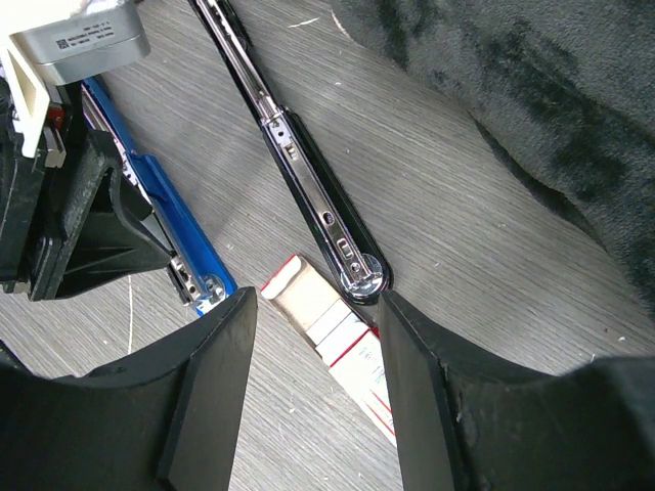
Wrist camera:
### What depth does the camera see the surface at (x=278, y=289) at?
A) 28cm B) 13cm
A

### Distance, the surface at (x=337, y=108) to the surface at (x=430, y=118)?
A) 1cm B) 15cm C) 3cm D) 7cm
D

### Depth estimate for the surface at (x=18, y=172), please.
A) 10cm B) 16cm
B

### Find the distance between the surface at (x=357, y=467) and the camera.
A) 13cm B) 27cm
B

